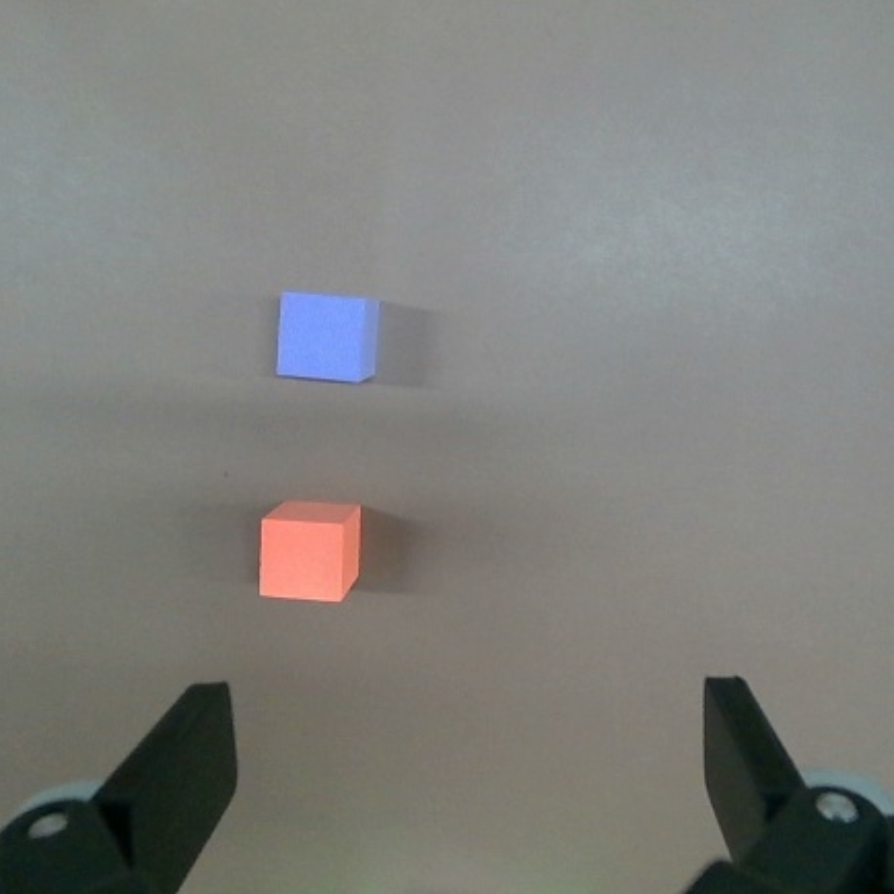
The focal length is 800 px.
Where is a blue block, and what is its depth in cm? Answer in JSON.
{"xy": [326, 332], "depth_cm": 56.8}
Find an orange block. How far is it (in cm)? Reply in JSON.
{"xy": [307, 538], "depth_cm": 59.3}
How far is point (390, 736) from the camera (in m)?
0.677
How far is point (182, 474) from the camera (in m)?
0.650
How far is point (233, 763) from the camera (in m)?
0.162
